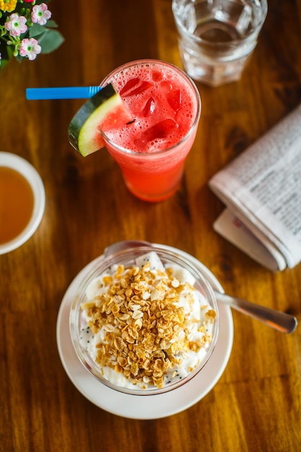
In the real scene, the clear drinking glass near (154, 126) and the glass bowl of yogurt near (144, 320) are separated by 16.3 cm, point to point.
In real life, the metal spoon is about 17.3 cm long.
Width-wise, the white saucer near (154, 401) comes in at 15.1 cm.
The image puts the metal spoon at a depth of 62.7 cm.
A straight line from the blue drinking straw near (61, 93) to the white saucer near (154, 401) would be 27.2 cm long.
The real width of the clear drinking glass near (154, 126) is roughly 7.8 cm.
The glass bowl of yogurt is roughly 12.4 cm across.
